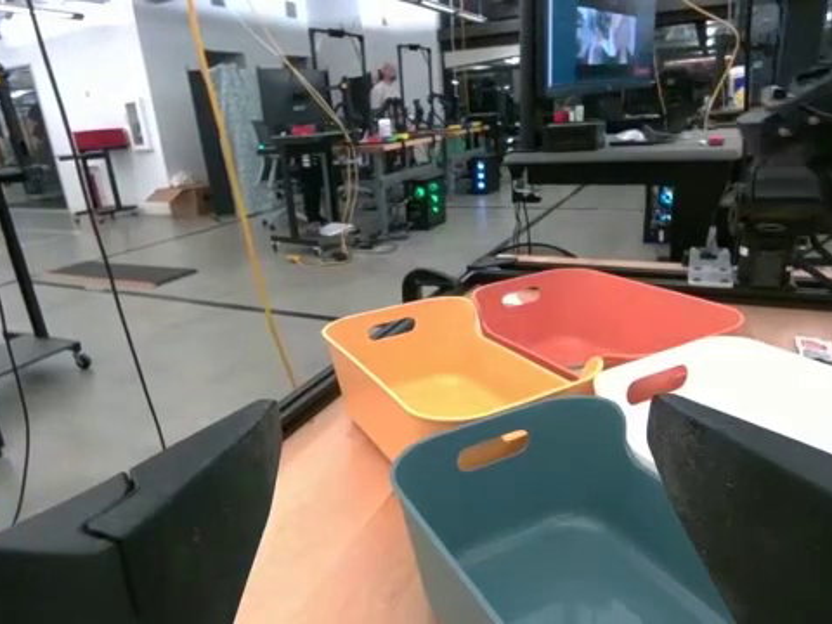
If you cut the picture in two and binned the half without the part of the teal bin at x=552, y=545, which half, left or right, did you bin?
left
Does the part of the teal bin at x=552, y=545 fall inside the left half of the frame?
no
